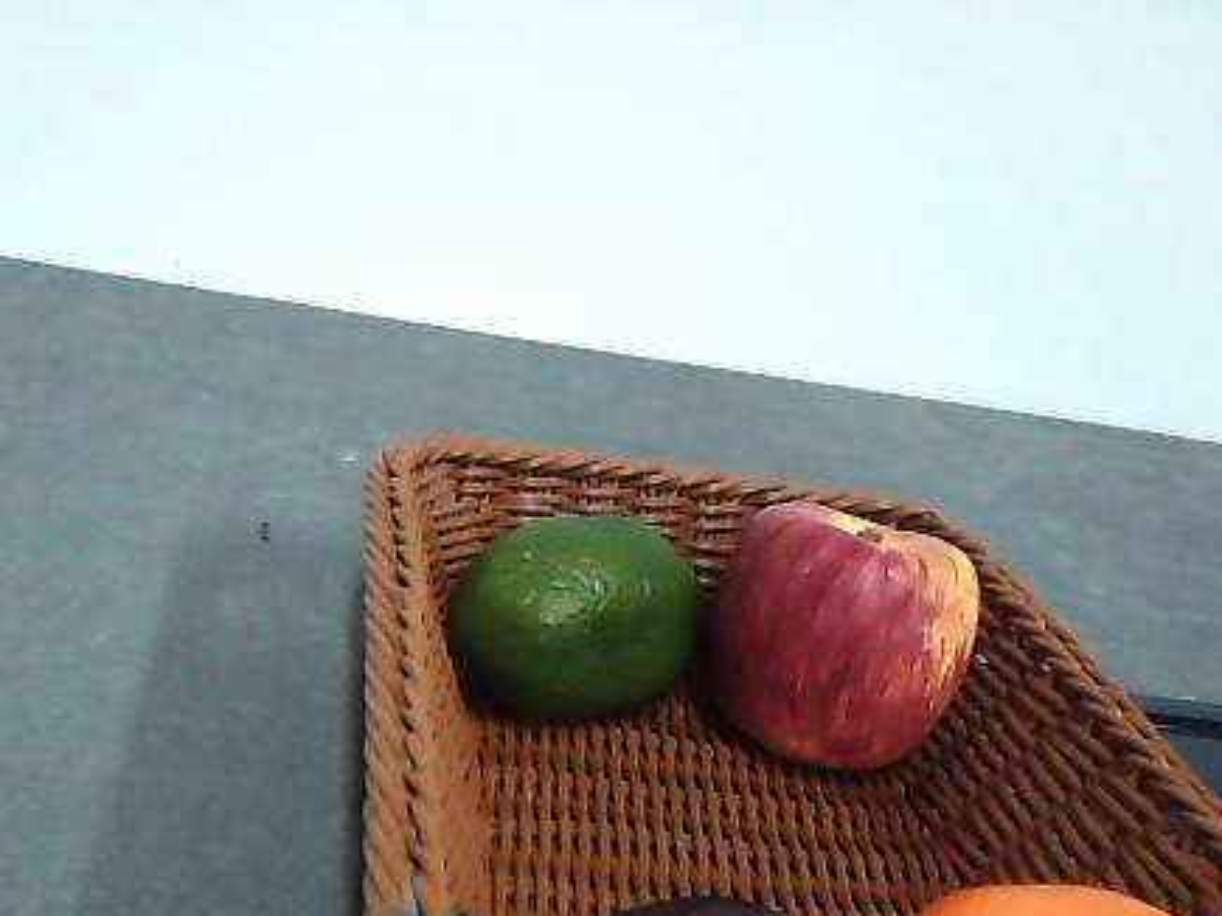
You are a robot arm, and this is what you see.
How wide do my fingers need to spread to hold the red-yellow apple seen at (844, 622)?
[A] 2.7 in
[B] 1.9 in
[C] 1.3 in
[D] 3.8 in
[A]
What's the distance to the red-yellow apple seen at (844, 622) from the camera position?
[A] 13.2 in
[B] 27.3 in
[A]
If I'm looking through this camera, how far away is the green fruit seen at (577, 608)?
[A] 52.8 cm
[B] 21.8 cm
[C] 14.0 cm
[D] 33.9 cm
[D]
